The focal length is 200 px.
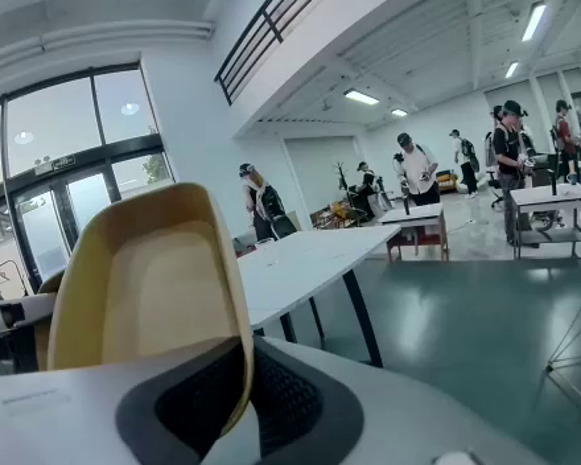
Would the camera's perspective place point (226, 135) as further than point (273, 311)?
Yes

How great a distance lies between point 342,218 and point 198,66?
4.42 meters

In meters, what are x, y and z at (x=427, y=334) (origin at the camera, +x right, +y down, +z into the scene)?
(0.866, 0.605, 1.071)

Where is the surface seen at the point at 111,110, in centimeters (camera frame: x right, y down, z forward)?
(-290.1, -217.7, 225.9)

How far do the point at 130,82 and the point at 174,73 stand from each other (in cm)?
86.5

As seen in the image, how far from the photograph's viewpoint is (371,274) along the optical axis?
2.12 metres

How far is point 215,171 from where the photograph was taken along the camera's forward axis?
10.435 ft

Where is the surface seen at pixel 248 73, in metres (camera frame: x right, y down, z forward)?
(-0.568, -2.627, 2.768)

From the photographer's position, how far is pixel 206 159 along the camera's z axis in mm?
3095

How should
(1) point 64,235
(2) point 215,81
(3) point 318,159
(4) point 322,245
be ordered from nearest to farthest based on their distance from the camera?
(4) point 322,245 → (1) point 64,235 → (2) point 215,81 → (3) point 318,159

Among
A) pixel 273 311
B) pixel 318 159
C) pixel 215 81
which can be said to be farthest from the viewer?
pixel 318 159

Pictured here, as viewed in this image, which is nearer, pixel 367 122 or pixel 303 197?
pixel 303 197

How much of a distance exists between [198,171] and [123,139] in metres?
1.42

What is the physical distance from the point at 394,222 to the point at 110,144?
13.270 feet

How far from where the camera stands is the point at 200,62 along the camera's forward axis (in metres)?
3.08

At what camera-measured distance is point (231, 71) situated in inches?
116.90

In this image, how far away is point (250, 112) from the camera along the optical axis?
2.84 metres

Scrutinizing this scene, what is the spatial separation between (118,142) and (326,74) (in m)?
3.47

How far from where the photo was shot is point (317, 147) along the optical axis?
16.103ft

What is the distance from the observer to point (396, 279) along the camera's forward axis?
6.045 ft

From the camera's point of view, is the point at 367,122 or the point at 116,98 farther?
the point at 367,122

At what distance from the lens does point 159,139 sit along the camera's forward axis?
2.75 meters

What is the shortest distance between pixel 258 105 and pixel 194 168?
1.42m
